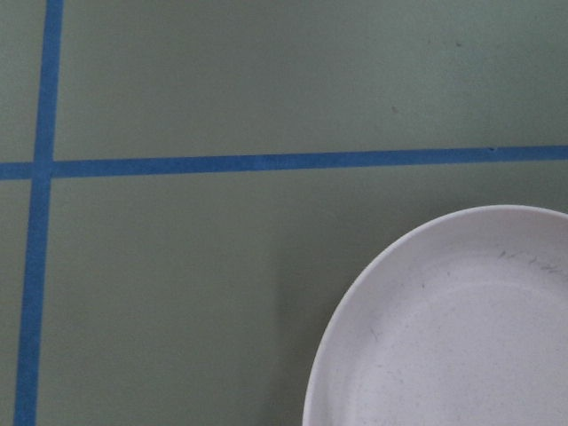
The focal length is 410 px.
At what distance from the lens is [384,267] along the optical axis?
205mm

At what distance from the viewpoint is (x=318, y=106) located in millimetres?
253

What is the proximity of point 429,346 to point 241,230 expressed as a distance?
11.8 centimetres

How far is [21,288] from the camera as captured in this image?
20.9 centimetres

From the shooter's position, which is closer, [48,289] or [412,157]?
[48,289]

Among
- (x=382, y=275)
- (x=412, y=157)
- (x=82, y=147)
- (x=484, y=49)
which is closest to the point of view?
(x=382, y=275)

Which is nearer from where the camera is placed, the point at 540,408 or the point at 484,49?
the point at 540,408

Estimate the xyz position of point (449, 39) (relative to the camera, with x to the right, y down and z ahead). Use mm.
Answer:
(111, -118, 276)

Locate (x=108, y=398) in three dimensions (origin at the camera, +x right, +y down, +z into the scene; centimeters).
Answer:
(-8.6, 8.9, 20.1)

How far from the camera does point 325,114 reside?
25.2cm

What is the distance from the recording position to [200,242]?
0.225 metres

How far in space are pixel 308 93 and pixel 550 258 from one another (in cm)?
17.0

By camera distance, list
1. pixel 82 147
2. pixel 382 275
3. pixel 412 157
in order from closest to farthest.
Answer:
pixel 382 275
pixel 82 147
pixel 412 157

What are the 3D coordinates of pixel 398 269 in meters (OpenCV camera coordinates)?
(0.059, 0.028, 0.212)

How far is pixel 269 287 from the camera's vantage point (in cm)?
22.3

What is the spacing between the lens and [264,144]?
0.798 ft

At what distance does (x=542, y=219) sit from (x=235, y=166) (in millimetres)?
170

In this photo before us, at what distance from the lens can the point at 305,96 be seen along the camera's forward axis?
0.833 feet

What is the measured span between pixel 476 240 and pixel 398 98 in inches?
3.96

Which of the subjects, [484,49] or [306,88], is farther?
[484,49]

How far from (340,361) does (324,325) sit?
0.080 ft

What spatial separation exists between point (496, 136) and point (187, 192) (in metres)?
0.194

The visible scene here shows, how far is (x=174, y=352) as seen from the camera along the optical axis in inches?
8.26
